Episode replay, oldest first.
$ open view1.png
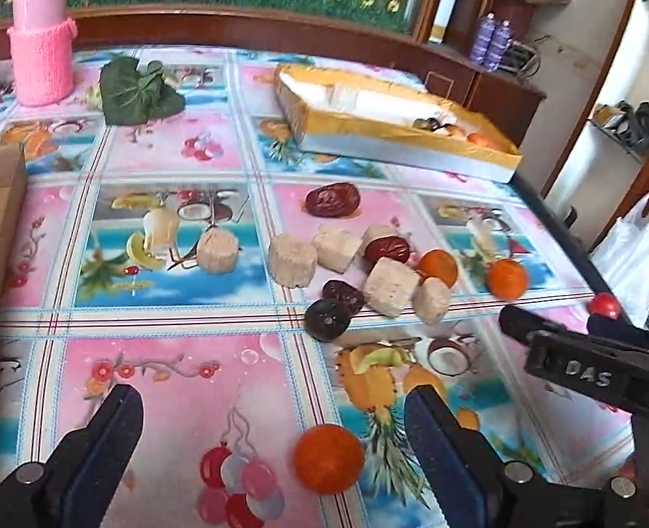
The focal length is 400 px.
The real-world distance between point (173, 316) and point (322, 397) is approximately 10 cm.
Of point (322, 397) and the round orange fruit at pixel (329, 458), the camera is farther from point (322, 397).
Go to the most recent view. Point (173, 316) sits 22 cm from the camera.
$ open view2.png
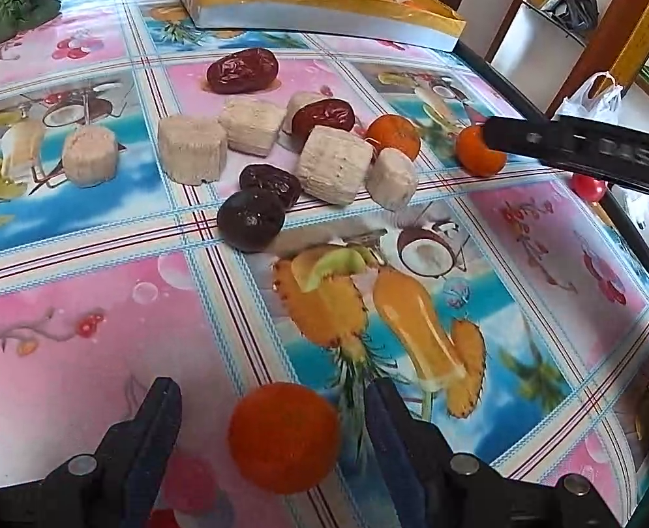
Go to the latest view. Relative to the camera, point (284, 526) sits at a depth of 10 cm.
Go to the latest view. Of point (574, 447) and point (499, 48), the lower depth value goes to point (574, 447).
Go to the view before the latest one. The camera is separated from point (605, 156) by 114 cm.
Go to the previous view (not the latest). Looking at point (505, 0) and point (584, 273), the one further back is point (505, 0).
